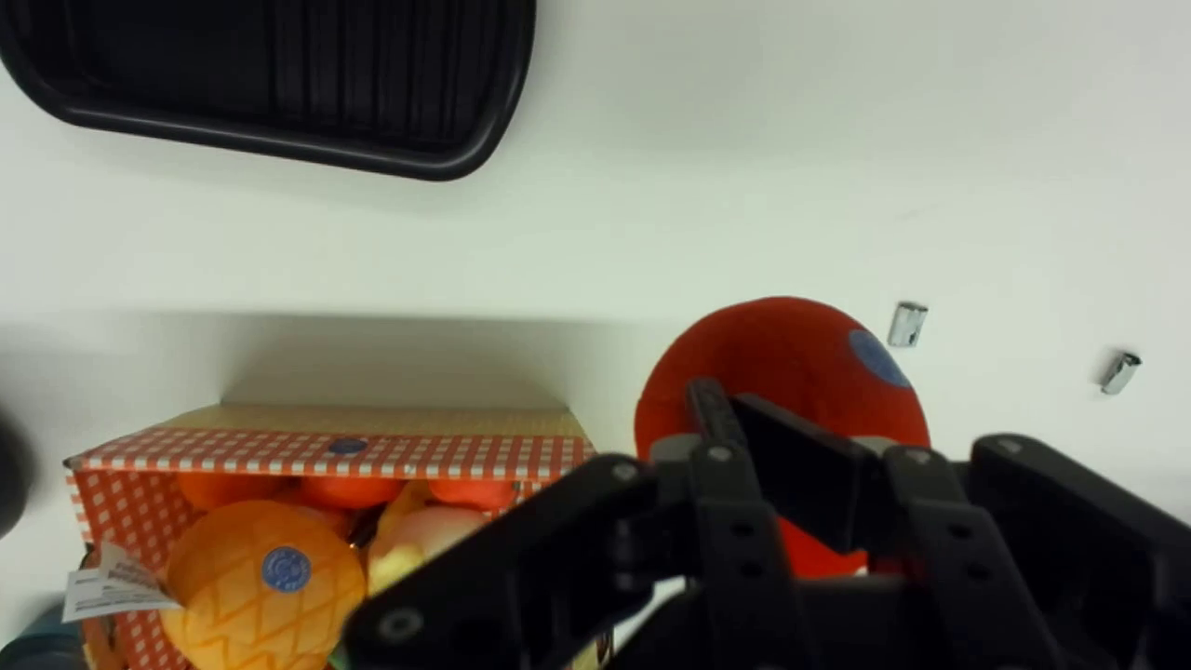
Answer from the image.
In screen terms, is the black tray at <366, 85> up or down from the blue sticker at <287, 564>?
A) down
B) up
B) up

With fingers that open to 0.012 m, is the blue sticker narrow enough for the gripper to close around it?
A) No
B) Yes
A) No

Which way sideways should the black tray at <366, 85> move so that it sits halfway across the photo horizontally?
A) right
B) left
A) right

